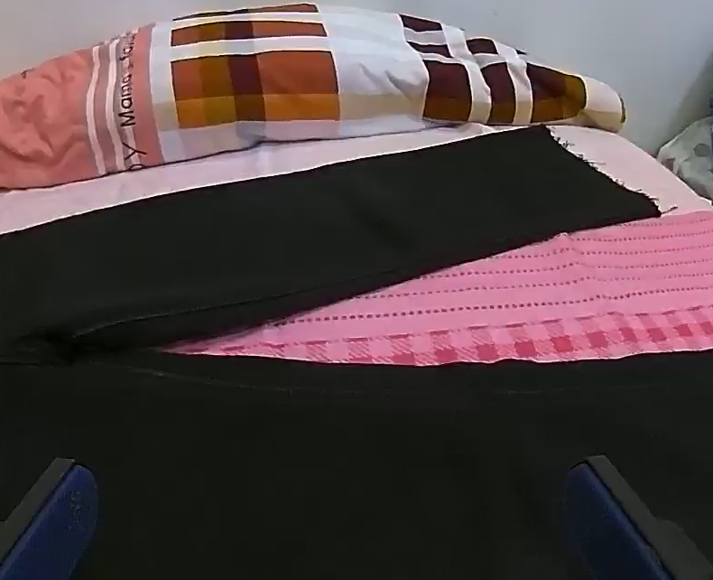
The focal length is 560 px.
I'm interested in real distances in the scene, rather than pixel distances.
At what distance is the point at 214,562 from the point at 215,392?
10.0cm

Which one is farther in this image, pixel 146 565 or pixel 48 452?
pixel 48 452

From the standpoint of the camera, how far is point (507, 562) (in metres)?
0.221

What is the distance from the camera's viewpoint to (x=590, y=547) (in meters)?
0.094

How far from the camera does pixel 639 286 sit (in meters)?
0.394

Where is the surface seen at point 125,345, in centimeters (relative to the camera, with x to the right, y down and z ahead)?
(-14.2, 3.4, 32.3)

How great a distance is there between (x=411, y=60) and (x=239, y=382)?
1.465 feet

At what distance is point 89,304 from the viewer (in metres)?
0.345

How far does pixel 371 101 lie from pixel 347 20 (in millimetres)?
116

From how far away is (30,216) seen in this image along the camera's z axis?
489 millimetres

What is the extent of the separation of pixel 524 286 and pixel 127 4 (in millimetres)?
577

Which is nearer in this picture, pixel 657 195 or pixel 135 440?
pixel 135 440

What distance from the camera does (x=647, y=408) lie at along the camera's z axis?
0.960 ft

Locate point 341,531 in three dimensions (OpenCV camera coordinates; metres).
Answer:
(-0.006, 0.109, 0.235)

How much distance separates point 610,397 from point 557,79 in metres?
0.470

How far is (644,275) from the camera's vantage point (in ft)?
1.335

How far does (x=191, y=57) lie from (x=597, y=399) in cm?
49.9

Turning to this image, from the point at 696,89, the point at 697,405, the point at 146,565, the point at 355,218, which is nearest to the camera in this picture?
the point at 146,565

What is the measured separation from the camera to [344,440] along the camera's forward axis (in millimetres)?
277

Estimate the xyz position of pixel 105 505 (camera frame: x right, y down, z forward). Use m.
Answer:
(-0.120, 0.103, 0.234)

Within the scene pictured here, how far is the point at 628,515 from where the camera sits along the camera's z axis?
0.084 metres

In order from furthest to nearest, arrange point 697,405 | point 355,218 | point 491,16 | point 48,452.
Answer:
point 491,16
point 355,218
point 697,405
point 48,452

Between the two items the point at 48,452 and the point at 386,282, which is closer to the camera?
the point at 48,452
